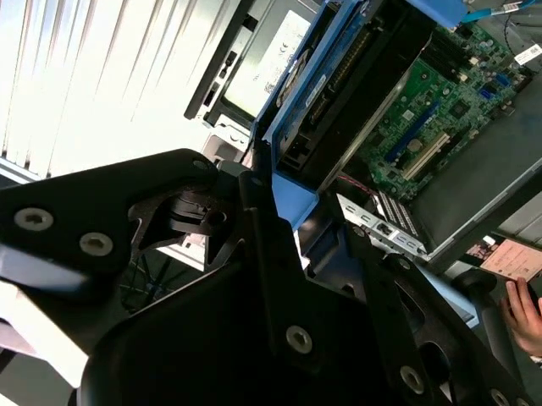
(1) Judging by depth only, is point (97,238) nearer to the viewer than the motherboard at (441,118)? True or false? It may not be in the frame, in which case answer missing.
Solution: true
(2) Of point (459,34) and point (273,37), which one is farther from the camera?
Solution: point (459,34)
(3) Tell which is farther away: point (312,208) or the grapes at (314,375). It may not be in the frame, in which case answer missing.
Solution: missing
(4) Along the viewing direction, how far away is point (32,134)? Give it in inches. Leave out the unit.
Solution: 21.9
